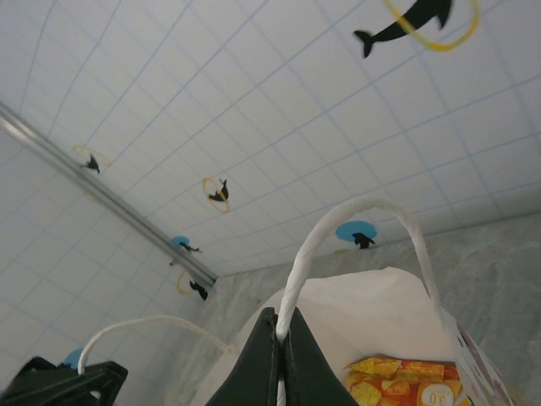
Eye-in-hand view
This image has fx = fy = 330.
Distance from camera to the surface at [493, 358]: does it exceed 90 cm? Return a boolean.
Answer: False
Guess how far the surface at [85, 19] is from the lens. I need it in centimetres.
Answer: The camera depth at the surface at [85, 19] is 53.4 cm.
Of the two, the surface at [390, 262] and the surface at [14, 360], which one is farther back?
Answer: Seen from the camera, of the surface at [390, 262] and the surface at [14, 360] the further one is the surface at [14, 360].
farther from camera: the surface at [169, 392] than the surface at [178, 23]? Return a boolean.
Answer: True
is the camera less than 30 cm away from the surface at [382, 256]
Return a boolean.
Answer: False
